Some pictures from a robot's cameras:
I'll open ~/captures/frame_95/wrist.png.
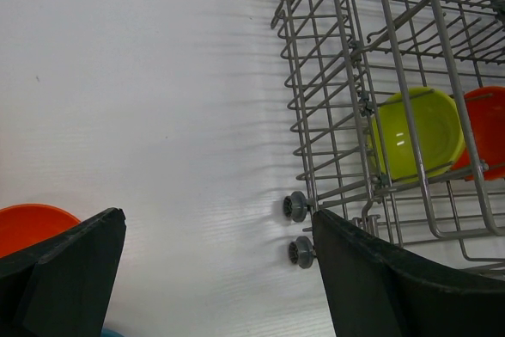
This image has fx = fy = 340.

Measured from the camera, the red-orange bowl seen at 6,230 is 28.9 cm away.
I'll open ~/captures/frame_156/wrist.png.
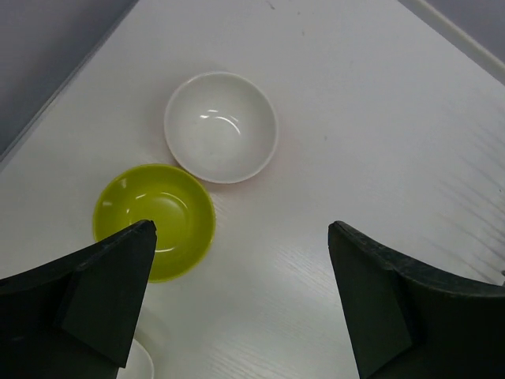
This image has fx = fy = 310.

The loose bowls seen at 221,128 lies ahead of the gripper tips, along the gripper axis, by 20.9 cm.
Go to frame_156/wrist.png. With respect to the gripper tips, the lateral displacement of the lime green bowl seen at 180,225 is 7.4 cm to the left.
